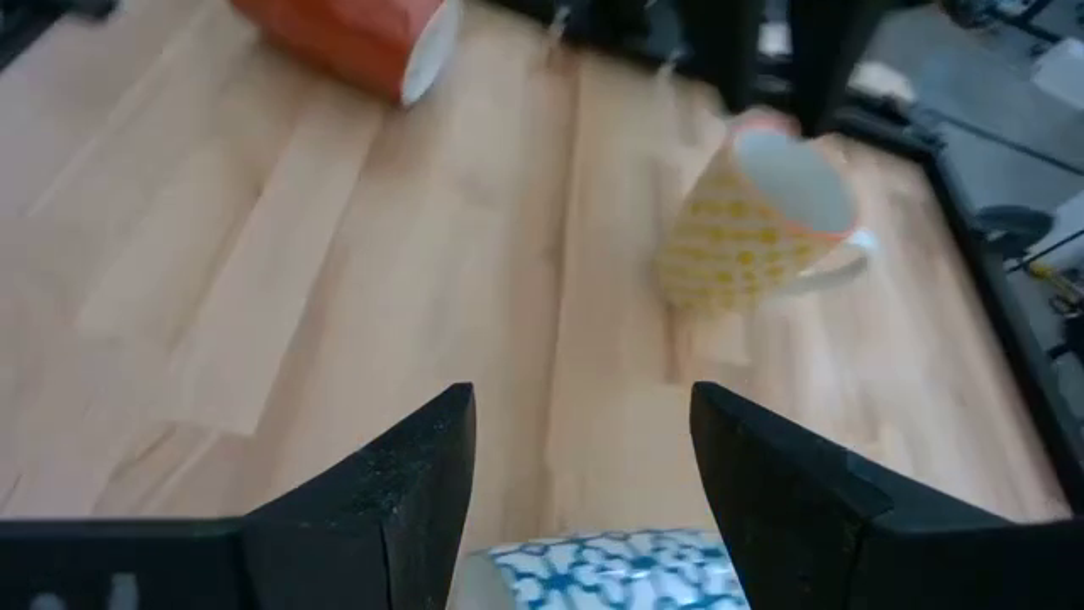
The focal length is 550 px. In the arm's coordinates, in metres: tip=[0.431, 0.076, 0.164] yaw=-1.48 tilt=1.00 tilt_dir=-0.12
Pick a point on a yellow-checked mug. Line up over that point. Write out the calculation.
Yellow-checked mug: pixel (756, 221)
Where the gripper would land: (446, 561)
Gap right in the picture ~ 0.128 m
Gap up in the picture ~ 0.152 m
Picture right, in the arm's axes = (cos(yaw), sin(yaw)) = (cos(-1.48), sin(-1.48)) = (0.091, -0.996)
Picture up, in the arm's axes = (-sin(yaw), cos(yaw)) = (0.996, 0.091)
Move = gap right * picture right + gap up * picture up = 0.128 * (0.091, -0.996) + 0.152 * (0.996, 0.091) = (0.163, -0.114) m
New position = tip + move = (0.431, 0.076) + (0.163, -0.114) = (0.594, -0.038) m
Length of the move = sqrt(0.163**2 + (-0.114)**2) = 0.199 m
Already lined up (within 0.02 m)? 0.199 >= 0.02, so no
